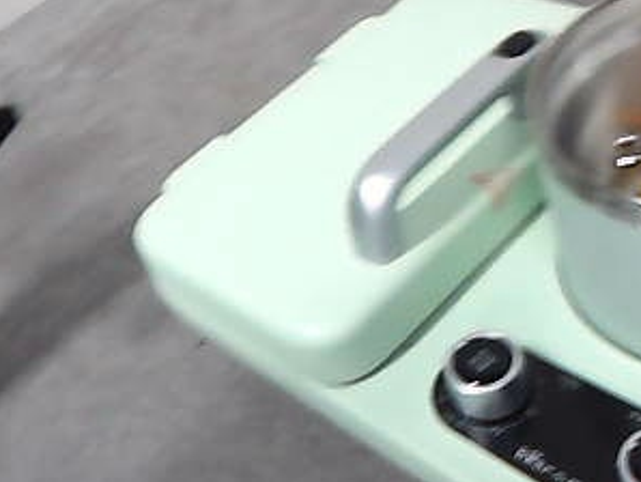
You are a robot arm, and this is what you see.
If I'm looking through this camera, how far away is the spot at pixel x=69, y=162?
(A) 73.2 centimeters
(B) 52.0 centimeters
A
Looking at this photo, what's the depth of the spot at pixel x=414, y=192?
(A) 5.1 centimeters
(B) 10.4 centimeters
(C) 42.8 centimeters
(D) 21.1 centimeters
C
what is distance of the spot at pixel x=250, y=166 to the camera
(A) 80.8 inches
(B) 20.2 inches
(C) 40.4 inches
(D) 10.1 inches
B
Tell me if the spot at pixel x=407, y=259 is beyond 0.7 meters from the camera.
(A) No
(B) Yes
A
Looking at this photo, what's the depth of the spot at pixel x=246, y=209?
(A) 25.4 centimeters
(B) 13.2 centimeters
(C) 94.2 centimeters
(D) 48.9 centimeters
D
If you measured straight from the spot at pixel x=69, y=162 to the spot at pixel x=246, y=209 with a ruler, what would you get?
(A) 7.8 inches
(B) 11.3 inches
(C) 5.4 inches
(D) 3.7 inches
B
